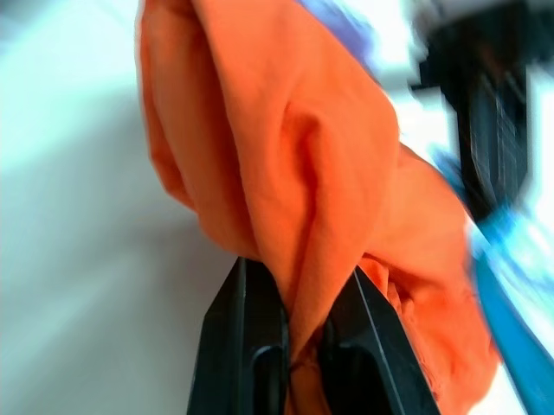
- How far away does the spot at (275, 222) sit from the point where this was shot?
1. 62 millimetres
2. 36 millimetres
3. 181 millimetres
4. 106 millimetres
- 1.
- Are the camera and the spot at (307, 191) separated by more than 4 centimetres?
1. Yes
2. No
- 1.
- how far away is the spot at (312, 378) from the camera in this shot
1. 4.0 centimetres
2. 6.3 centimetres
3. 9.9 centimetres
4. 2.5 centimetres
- 2.
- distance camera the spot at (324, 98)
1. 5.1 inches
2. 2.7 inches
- 2.
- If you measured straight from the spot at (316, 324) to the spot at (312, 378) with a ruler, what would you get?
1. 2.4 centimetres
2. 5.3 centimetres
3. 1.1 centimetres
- 3.
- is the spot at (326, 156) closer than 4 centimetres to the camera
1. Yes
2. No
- 2.
